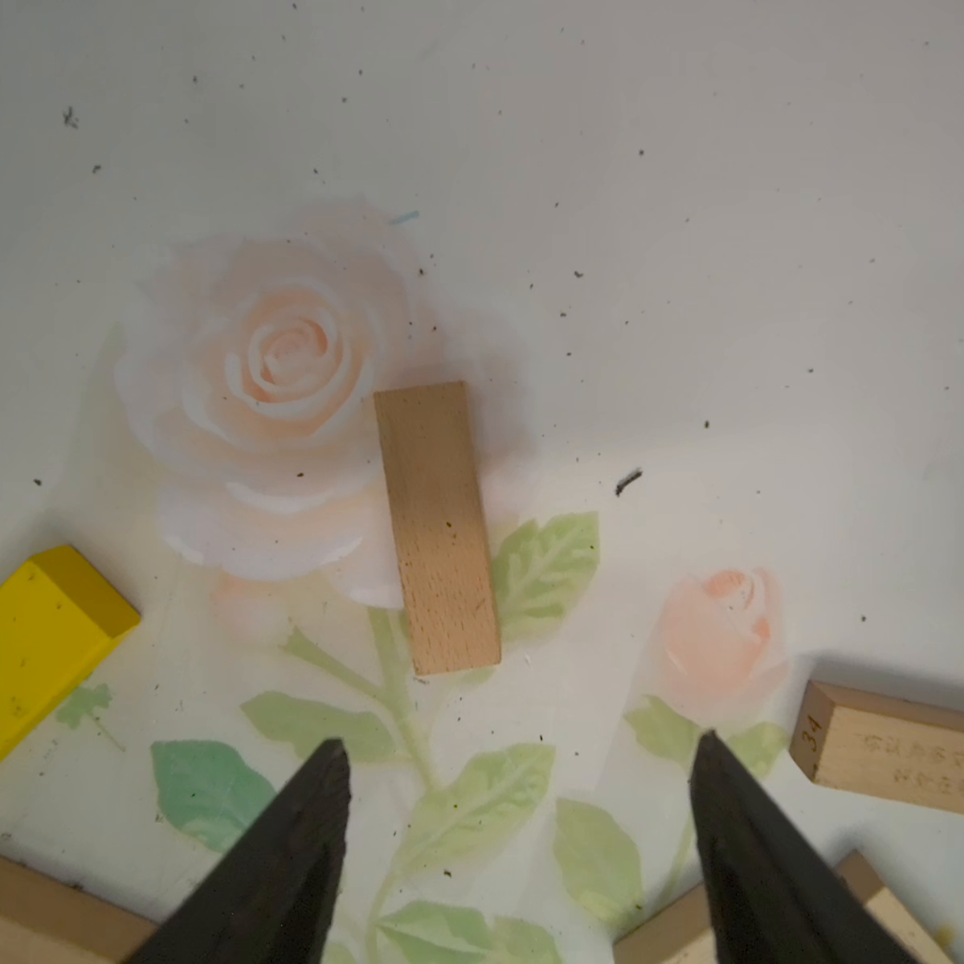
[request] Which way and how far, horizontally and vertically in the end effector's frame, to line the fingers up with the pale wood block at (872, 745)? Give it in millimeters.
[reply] It's 103 millimeters to the right and 54 millimeters down in the gripper's frame.
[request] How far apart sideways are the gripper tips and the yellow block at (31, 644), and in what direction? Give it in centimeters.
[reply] Estimate: 13.3 centimeters to the left.
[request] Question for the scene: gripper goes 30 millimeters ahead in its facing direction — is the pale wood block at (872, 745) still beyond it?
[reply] yes
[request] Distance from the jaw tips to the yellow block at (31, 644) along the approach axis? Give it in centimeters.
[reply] That'd be 4.8 centimeters.
